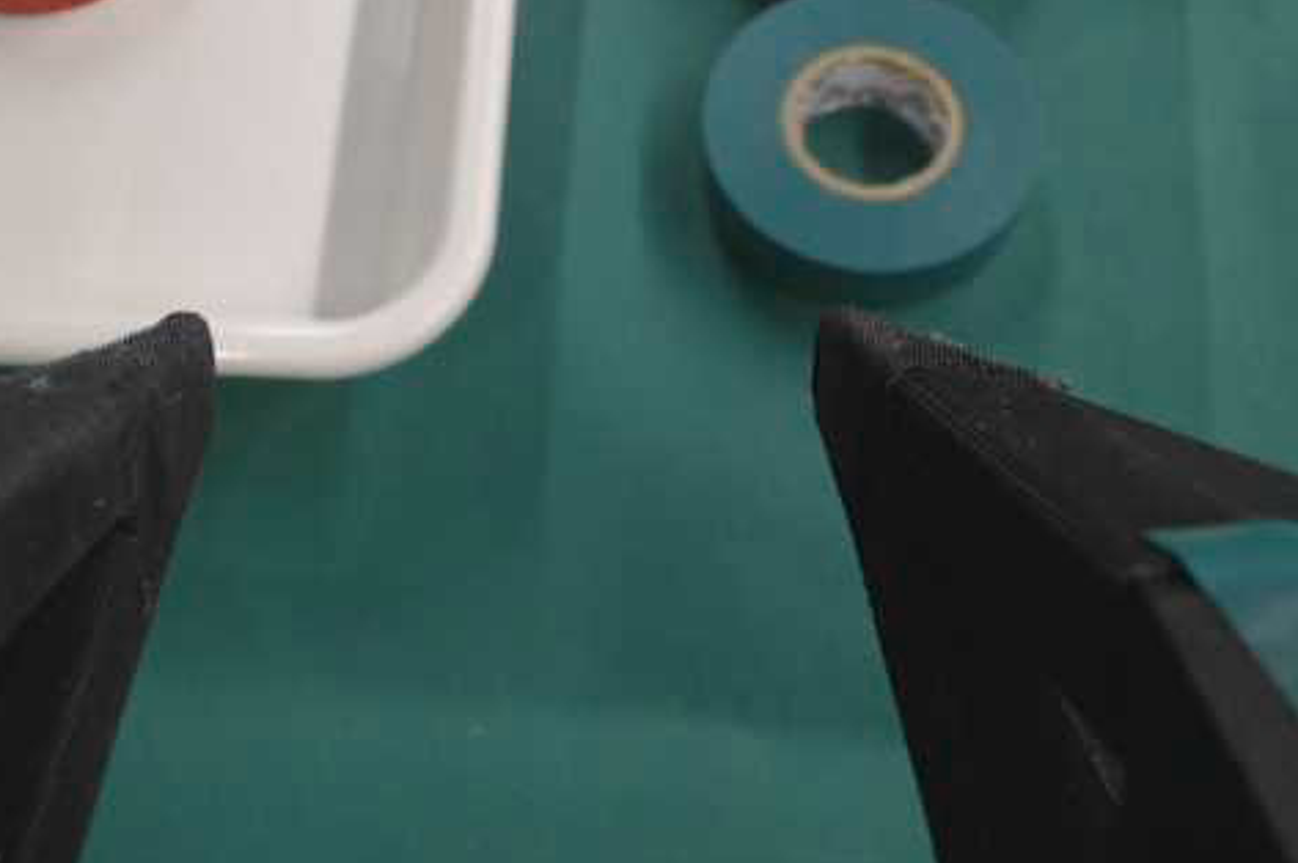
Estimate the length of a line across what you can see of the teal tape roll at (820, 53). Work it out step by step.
True span ≈ 7.0 cm
Opposite edges: (705, 133), (1040, 133)
Span in pixels = 1040 - 705 = 335 px
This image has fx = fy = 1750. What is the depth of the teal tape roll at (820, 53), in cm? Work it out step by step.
Distance from the camera = focal length × true span / span in pixels = 1750 × 7.0 / 335 = 36.6 cm
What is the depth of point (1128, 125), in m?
0.39
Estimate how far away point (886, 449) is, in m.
0.14
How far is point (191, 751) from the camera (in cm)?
33.8
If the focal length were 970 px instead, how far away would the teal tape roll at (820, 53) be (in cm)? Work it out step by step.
Distance from the camera = focal length × true span / span in pixels = 970 × 7.0 / 335 = 20.3 cm
